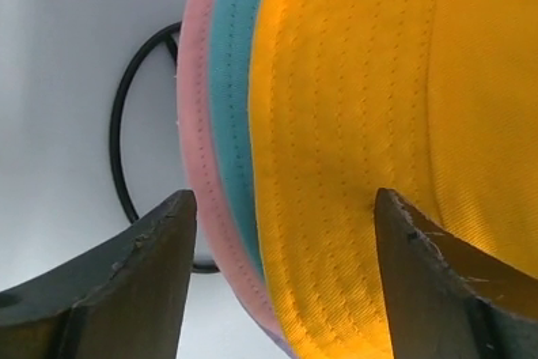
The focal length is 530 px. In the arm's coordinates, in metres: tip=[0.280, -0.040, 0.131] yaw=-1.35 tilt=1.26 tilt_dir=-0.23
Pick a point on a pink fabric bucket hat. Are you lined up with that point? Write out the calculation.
Pink fabric bucket hat: pixel (197, 79)
Going straight down, the gripper lands at: (280, 191)
Error right in the picture ≈ -0.009 m
Error up in the picture ≈ 0.034 m
Picture right, in the arm's axes = (cos(yaw), sin(yaw)) = (cos(-1.35), sin(-1.35)) = (0.219, -0.976)
Picture up, in the arm's axes = (-sin(yaw), cos(yaw)) = (0.976, 0.219)
Move = error right × picture right + error up × picture up = -0.009 × (0.219, -0.976) + 0.034 × (0.976, 0.219) = (0.031, 0.016) m
New position = tip + move = (0.280, -0.040) + (0.031, 0.016) = (0.311, -0.024) m
Distance to move = √(0.031² + 0.016²) = 0.035 m
Lined up (within 0.02 m)? 0.035 ≥ 0.02, so no
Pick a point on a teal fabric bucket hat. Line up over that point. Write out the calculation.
Teal fabric bucket hat: pixel (238, 65)
Going straight down, the gripper lands at: (280, 191)
Error right in the picture ≈ -0.007 m
Error up in the picture ≈ 0.035 m
Picture right, in the arm's axes = (cos(yaw), sin(yaw)) = (cos(-1.35), sin(-1.35)) = (0.219, -0.976)
Picture up, in the arm's axes = (-sin(yaw), cos(yaw)) = (0.976, 0.219)
Move = error right × picture right + error up × picture up = -0.007 × (0.219, -0.976) + 0.035 × (0.976, 0.219) = (0.033, 0.014) m
New position = tip + move = (0.280, -0.040) + (0.033, 0.014) = (0.313, -0.026) m
Distance to move = √(0.033² + 0.014²) = 0.036 m
Lined up already (within 0.02 m)? 0.036 ≥ 0.02, so no
